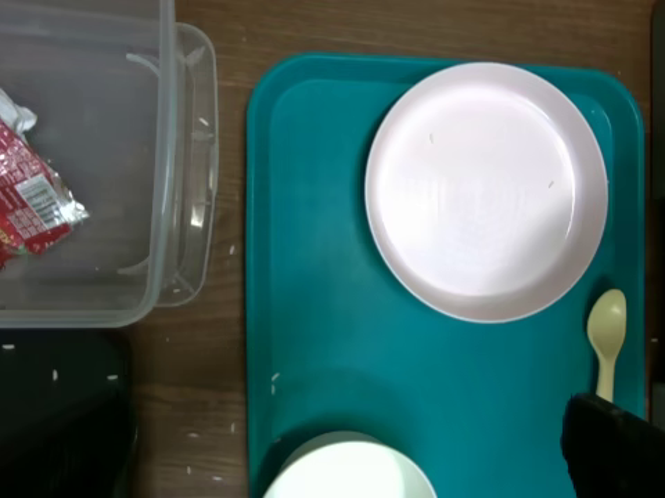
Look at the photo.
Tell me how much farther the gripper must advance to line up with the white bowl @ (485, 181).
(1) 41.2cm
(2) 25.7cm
(2) 25.7cm
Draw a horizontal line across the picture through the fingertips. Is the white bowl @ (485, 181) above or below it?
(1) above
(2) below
(1) above
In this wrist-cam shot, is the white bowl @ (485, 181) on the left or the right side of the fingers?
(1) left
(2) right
(2) right
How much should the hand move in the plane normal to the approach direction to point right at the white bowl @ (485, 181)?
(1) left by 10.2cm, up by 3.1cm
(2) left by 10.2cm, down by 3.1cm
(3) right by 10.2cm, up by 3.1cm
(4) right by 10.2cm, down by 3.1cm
(4) right by 10.2cm, down by 3.1cm
